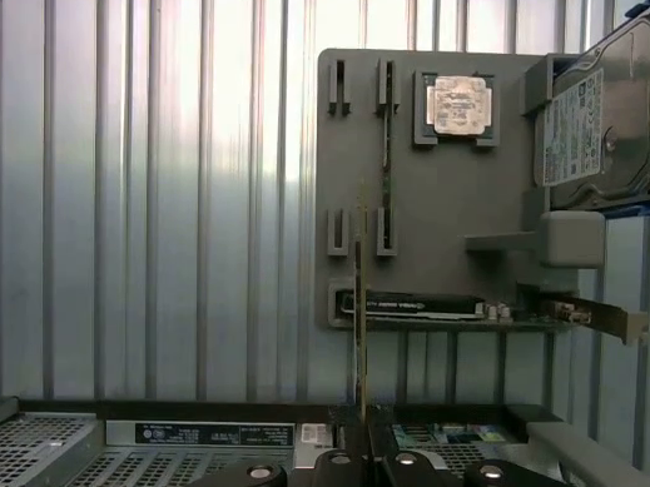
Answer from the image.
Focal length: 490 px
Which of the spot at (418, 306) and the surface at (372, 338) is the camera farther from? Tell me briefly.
Looks like the surface at (372, 338).
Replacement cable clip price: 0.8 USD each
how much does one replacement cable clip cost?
One replacement cable clip costs 0.8 USD.
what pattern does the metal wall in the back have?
It has vertical ridges running down it.
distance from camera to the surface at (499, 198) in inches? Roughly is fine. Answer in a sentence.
I'd say 15 in.
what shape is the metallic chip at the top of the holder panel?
Roughly square
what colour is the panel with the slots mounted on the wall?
The panel is grey.
